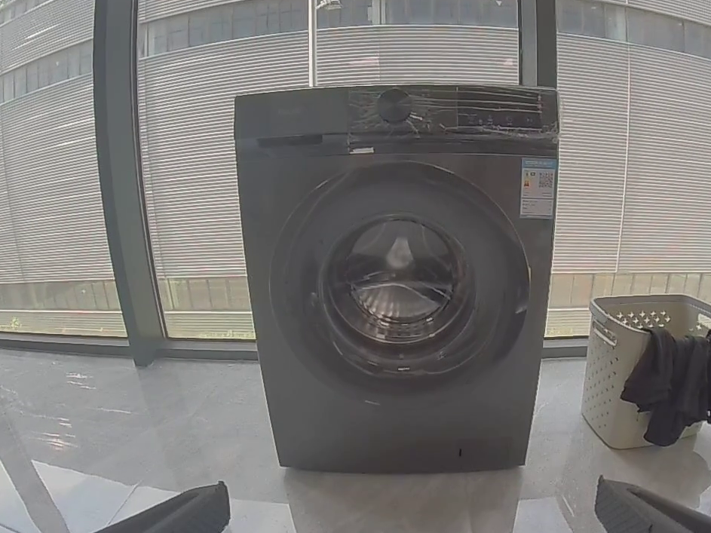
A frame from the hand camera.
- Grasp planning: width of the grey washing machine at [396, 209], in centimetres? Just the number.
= 56.9
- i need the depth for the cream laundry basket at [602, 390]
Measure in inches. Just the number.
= 36.2
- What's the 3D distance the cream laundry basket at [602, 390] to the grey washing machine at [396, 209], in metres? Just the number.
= 0.696
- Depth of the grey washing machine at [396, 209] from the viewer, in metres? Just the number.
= 0.681
